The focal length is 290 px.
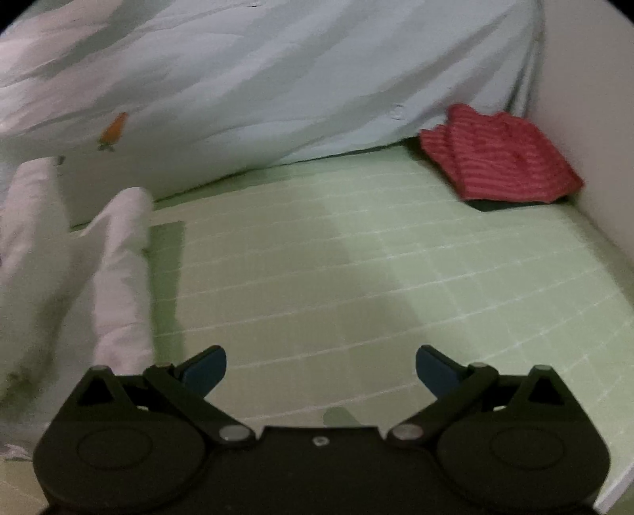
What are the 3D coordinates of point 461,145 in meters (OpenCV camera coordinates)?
(0.213, -0.200, 0.394)

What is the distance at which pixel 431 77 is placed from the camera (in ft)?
1.261

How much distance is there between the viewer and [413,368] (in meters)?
0.218

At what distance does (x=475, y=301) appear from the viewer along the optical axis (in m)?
0.260

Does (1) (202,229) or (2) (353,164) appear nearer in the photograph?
(1) (202,229)

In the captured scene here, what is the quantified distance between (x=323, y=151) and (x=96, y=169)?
15.03 inches

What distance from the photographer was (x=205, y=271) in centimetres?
30.6

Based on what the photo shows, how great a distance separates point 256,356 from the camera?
232 millimetres

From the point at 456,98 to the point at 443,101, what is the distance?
2.9cm

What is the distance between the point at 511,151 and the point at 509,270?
24.9cm

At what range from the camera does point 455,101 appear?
0.427m

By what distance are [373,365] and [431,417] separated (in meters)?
0.167

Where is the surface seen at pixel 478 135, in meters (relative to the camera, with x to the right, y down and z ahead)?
(0.253, -0.228, 0.398)

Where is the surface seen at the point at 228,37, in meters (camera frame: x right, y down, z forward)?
(-0.125, -0.307, 0.275)

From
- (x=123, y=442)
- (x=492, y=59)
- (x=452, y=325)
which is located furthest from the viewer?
(x=492, y=59)

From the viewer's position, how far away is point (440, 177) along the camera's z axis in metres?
0.439

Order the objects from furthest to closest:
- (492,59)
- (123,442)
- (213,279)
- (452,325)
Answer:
(492,59) > (213,279) > (452,325) > (123,442)

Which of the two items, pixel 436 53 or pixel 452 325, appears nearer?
pixel 452 325

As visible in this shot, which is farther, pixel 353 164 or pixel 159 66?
pixel 353 164

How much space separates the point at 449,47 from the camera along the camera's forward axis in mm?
336

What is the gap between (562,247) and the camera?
31.2 centimetres

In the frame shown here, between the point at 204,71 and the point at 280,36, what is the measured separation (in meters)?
0.111

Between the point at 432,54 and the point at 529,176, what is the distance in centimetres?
24.8
